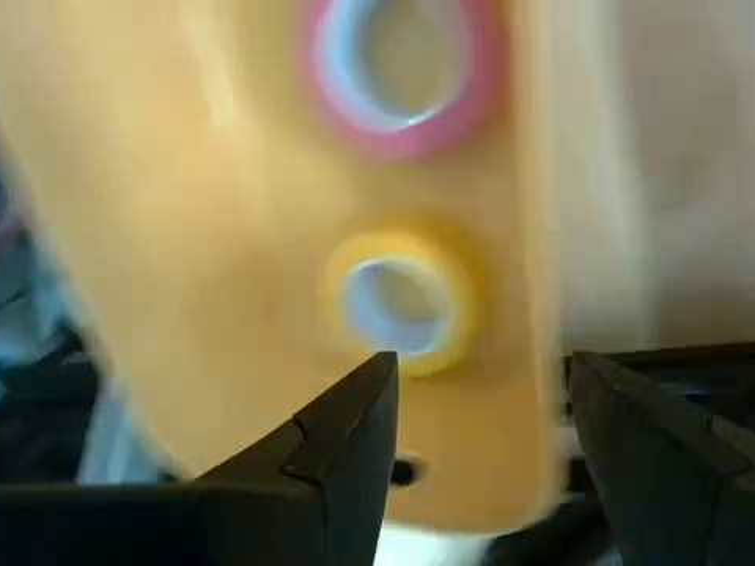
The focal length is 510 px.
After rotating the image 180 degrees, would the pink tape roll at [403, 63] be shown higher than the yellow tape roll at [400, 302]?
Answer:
no
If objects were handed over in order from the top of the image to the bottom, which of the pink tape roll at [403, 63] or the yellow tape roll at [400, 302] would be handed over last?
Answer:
the yellow tape roll
